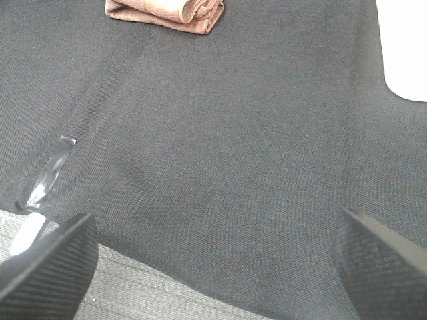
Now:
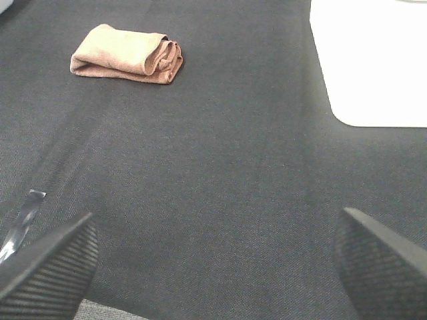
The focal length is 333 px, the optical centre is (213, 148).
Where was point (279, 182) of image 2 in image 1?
[315, 154]
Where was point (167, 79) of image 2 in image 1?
[205, 29]
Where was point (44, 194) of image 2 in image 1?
[74, 141]
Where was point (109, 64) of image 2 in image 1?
[144, 8]
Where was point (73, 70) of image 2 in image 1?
[107, 12]
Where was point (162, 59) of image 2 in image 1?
[201, 6]
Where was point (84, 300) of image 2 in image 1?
[108, 250]
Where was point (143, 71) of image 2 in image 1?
[180, 18]
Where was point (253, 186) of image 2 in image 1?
[287, 155]
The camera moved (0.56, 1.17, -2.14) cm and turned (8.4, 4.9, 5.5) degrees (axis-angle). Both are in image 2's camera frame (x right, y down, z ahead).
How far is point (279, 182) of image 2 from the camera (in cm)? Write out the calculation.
In image 1: (315, 154)
Lens distortion: small
Corrected for the turn = (315, 154) rotated by (-8.4, -4.9, -5.5) degrees = (288, 194)
Disparity in y = 194 - 182 = 12 px
Pixels from centre = 194 - 148 = 46 px
Depth = (focal length · move down - pixels from centre · move ahead) / disparity = (333 · 1.17 - 46 · (-2.14)) / 12 = (389.61 - (-98.44)) / 12 = 488.05 / 12 = 40.7 cm
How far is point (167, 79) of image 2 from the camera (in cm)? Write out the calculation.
In image 1: (205, 29)
Lens distortion: small
Corrected for the turn = (205, 29) rotated by (-8.4, -4.9, -5.5) degrees = (169, 84)
Disparity in y = 84 - 79 = 5 px, too small to triangulate
Depth by eye ≈ 52.3 cm
